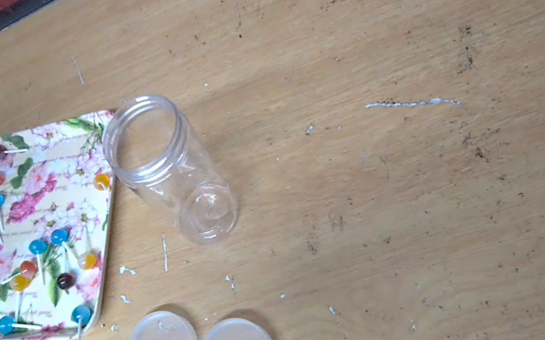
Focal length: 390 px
i need the depth for pixel [341, 143]
Give it in millimetres. Roughly is fine.
327
i need the depth for pixel [480, 6]
Give it in millimetres. Roughly is fine.
360
i need the depth for pixel [247, 205]
Give it in millimetres. Roughly is fine.
318
i need the depth for pixel [335, 181]
Give it in millimetres. Roughly is fine.
313
i need the depth for pixel [109, 55]
Give it in millimetres. Roughly is fine.
439
i need the depth for pixel [511, 294]
Give it in millimetres. Roughly is fine.
257
How far is pixel [341, 143] from pixel [109, 55], in millimetres? Roughly is fine.
285
Work out how far pixel [74, 4] is from the camera's viewpoint. Give it in millimetres. Roughly is fine.
499
